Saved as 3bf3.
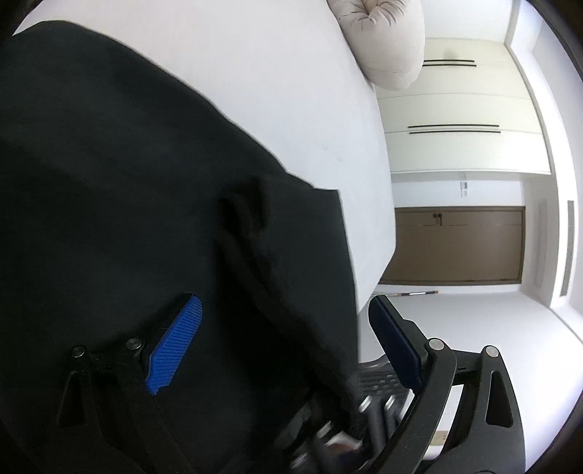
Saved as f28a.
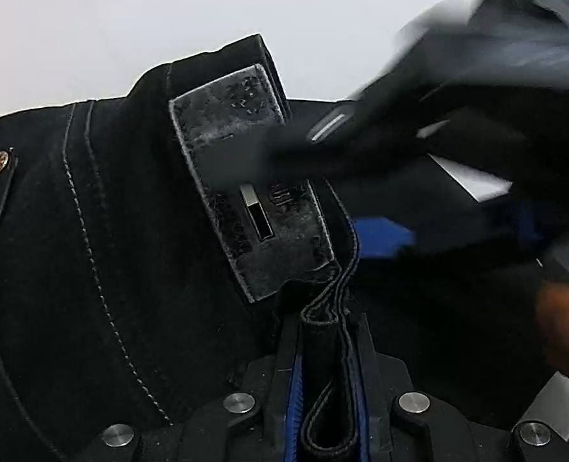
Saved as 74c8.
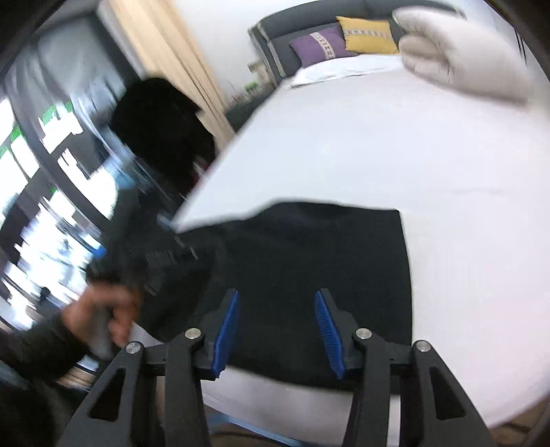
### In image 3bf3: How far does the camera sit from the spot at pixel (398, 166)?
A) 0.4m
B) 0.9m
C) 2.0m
C)

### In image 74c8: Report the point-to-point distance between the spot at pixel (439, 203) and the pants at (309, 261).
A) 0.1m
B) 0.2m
B)

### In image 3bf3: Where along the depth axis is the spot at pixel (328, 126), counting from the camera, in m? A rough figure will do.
0.3m

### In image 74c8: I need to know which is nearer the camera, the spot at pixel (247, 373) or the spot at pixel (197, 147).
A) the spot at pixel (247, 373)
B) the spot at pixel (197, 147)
A)

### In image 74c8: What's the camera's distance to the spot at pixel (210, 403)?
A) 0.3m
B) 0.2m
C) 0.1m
B)

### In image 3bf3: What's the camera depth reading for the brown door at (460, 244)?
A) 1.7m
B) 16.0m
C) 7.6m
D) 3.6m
A)

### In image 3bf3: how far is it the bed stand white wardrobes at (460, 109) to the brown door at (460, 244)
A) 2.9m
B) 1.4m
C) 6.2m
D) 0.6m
B)

